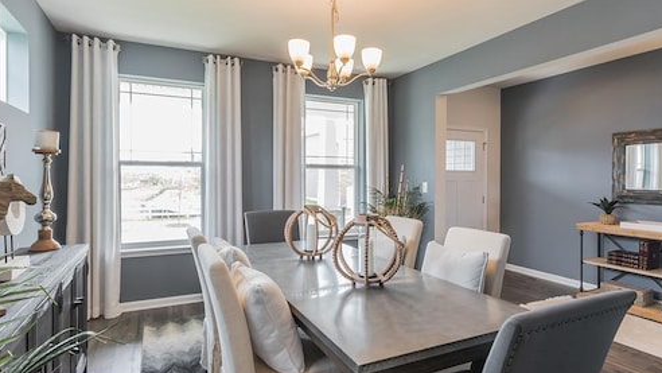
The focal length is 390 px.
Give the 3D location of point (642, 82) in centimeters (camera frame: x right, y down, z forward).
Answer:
(327, -109, 404)

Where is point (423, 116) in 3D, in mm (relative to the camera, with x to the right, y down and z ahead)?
(1119, -852, 4690)

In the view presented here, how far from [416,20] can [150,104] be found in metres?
2.78

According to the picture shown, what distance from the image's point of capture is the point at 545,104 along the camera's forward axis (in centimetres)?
503

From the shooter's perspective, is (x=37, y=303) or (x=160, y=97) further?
(x=160, y=97)

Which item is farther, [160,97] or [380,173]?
[380,173]

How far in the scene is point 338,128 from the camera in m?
5.01

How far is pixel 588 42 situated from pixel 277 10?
237 cm

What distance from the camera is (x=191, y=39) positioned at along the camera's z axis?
12.3 ft

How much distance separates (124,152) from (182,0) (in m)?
1.76

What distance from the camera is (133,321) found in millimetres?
3609

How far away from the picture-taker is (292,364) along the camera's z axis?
64.1 inches

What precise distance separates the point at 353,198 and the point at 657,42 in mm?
3516

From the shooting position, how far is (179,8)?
3069mm

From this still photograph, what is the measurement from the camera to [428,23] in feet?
11.0

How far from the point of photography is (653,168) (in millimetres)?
3967

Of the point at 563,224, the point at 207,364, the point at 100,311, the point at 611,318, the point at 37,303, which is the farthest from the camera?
the point at 563,224

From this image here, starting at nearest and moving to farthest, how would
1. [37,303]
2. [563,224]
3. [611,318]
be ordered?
1. [611,318]
2. [37,303]
3. [563,224]

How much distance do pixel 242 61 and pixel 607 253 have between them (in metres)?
4.53

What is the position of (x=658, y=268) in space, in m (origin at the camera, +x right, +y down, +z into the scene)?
(3.23, 0.81, 3.84)

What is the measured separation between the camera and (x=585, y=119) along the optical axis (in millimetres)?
4567

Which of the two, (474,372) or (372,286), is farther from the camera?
(372,286)

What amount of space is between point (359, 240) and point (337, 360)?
2.67 ft
